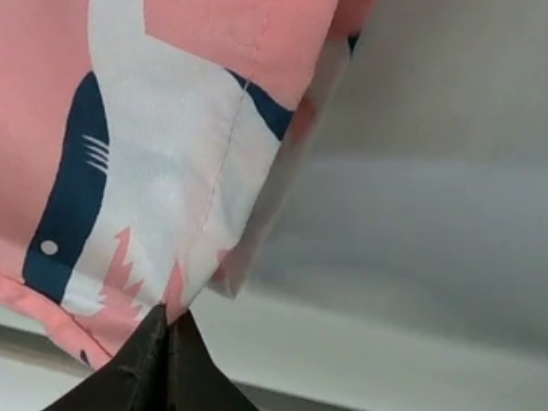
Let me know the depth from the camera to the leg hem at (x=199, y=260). 16.2 cm
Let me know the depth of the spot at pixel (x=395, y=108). 15.6 cm
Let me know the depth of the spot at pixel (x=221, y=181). 15.9 cm
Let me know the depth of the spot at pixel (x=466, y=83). 14.9 cm
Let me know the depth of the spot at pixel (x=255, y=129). 15.2 cm
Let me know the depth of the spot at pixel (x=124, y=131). 16.8 cm
